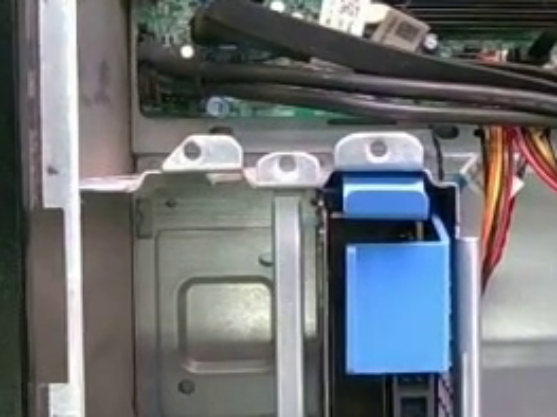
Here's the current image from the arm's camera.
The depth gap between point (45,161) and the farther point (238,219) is 165 millimeters.
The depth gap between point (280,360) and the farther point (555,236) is 149 millimeters.
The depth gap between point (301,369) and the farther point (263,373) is 154 millimeters.
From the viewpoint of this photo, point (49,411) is 162 millimeters away.
